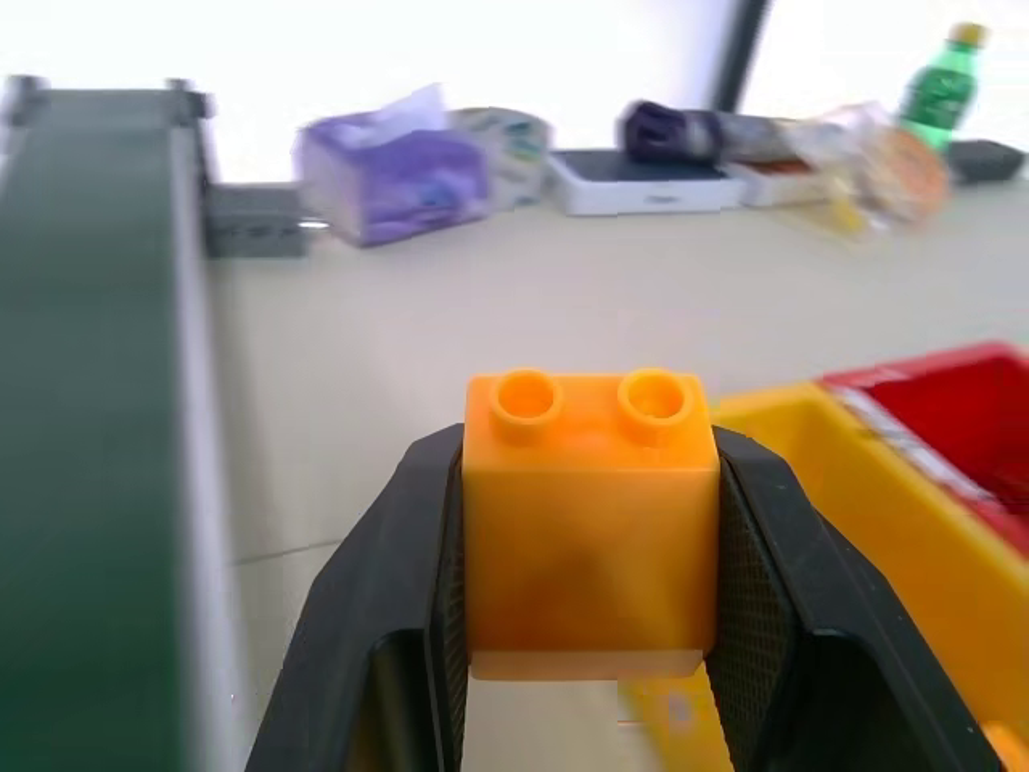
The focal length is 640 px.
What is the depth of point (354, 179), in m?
0.45
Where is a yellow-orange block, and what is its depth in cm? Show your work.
Pixel: (590, 470)
Edges: (590, 375), (590, 677)
Size in pixels = 677 − 375 = 302 px
Actual size ≈ 4.0 cm
Depth = focal length × actual size ÷ size in pixels = 640 × 4.0 ÷ 302 = 8.5 cm
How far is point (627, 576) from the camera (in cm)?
7.9
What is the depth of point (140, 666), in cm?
13.7
